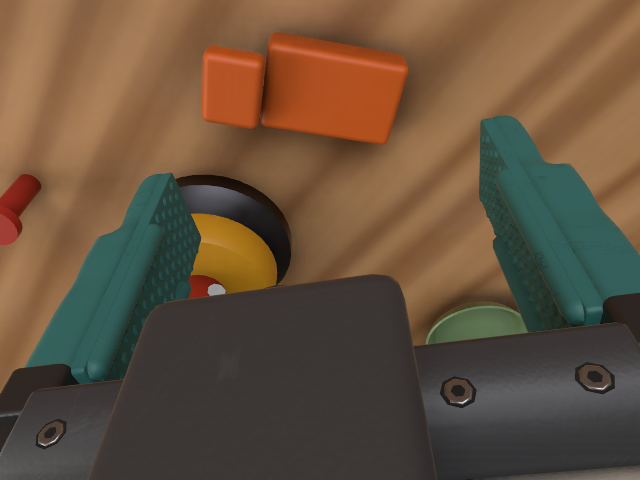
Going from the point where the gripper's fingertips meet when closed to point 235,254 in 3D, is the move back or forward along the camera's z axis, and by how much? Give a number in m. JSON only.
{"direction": "forward", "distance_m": 0.079}

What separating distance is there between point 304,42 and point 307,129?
1.44 inches

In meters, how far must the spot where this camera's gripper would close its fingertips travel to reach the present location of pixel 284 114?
0.072

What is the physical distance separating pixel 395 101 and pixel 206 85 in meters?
0.080

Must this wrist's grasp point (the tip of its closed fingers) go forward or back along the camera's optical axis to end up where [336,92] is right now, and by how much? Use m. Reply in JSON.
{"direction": "forward", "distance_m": 0.052}

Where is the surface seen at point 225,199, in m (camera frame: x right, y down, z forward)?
(-0.049, -0.021, 0.251)

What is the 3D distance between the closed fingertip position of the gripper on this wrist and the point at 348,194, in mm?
109

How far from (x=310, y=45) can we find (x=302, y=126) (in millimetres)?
35

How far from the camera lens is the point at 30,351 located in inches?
13.94

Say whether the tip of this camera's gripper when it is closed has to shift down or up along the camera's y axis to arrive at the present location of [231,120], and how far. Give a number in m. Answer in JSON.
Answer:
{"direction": "up", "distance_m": 0.032}

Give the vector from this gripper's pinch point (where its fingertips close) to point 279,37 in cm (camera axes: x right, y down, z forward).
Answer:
(-2.0, -6.6, 4.6)

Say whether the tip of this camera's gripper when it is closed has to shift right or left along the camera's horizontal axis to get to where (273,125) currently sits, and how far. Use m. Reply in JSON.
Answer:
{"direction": "left", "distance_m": 0.024}

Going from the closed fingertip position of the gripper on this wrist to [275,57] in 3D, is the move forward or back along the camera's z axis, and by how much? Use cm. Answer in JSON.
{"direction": "forward", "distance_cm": 4.3}

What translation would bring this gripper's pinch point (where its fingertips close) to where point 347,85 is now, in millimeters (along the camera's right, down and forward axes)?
(9, -48, 50)

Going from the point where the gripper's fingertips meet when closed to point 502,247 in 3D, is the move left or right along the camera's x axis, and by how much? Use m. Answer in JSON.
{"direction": "right", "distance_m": 0.047}

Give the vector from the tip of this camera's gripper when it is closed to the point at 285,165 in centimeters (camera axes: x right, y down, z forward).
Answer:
(-2.1, -2.1, 9.6)

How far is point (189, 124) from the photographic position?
239mm

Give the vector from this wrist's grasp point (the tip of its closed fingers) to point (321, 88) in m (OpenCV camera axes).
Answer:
(-0.002, -0.047, 0.051)

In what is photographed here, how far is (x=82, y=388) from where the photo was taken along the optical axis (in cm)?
8.0

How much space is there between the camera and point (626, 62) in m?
0.219
